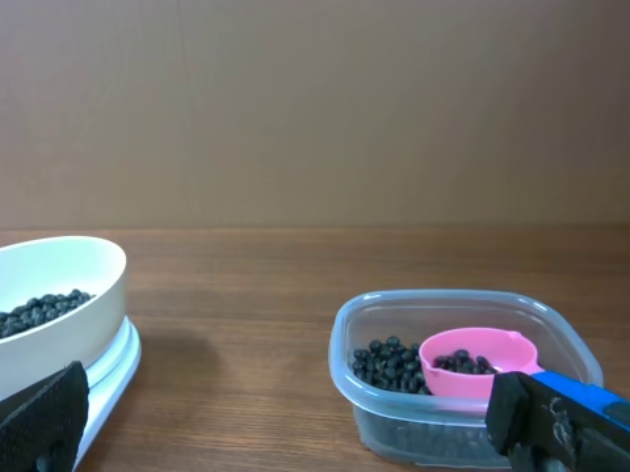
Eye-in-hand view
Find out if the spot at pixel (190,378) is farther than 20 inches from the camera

Nope

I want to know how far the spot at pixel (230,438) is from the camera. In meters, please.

It's about 0.304 meters away.

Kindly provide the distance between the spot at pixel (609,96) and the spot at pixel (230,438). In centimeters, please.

About 57.8 centimeters, straight-line.

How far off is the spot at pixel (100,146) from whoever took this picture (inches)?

About 24.1 inches.

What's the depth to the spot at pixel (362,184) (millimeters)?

That's 608 millimeters.

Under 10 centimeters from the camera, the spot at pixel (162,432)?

Nope

